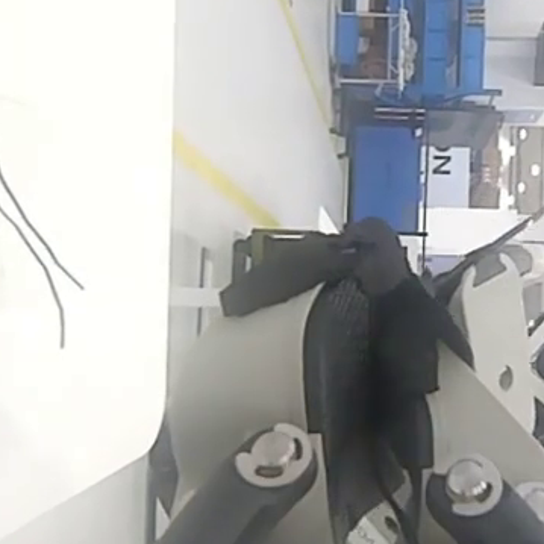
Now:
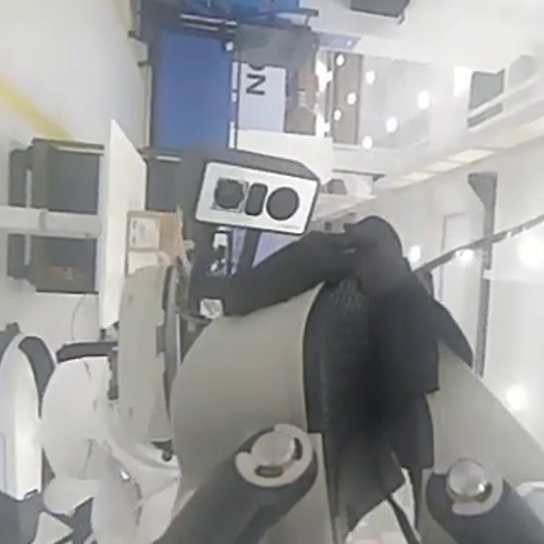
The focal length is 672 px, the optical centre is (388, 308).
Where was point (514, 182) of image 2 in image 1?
out of view
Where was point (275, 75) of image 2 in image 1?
[459, 154]
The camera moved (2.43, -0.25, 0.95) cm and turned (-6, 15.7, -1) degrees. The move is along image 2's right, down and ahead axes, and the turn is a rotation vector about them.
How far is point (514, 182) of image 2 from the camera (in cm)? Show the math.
Same point in image 1: out of view, so can't triangulate
Depth ≈ 651.0 cm
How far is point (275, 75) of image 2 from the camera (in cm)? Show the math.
Same point in image 1: (459, 154)
Lens distortion: small
With the camera's turn undone = (459, 154) rotated by (6, -15.7, 1) degrees = (276, 75)
Disparity in x = 276 − 275 = 1 px, too small to triangulate
Depth ≈ 596.2 cm
